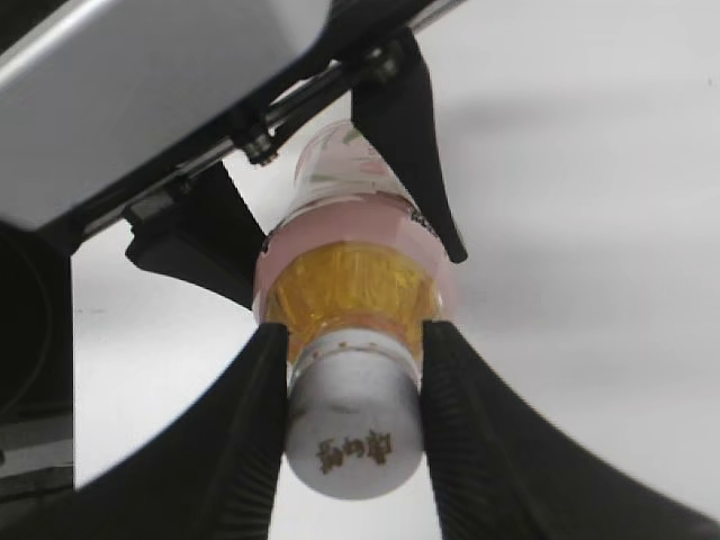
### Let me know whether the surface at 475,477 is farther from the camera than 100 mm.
Nope.

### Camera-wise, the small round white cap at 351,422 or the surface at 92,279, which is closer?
The small round white cap at 351,422.

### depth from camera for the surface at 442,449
99 mm.

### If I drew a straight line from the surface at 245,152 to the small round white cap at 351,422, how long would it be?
76 mm.

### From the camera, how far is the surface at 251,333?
322 mm.

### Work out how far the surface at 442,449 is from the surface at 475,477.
24 mm.

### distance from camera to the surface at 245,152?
143 mm.

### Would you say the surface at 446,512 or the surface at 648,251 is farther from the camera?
The surface at 648,251.

